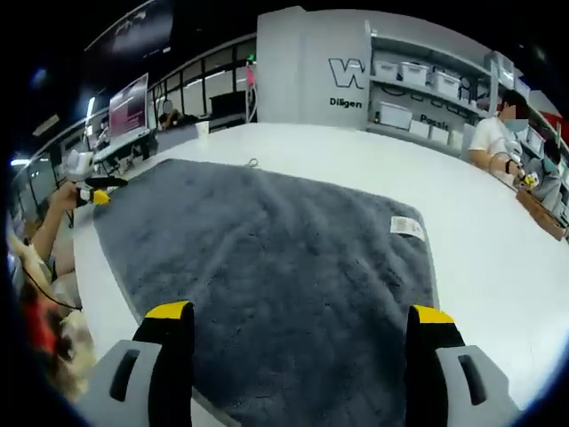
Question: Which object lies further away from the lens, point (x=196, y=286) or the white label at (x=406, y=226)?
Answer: white label at (x=406, y=226)

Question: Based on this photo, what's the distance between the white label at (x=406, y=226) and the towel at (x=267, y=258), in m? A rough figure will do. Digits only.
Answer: 0.19

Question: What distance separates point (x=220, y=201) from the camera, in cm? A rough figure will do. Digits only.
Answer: 27

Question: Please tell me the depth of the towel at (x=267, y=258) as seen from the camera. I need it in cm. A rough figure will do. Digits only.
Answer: 18

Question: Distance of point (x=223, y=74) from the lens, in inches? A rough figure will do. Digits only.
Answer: 114

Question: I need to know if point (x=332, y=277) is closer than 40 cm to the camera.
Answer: Yes.

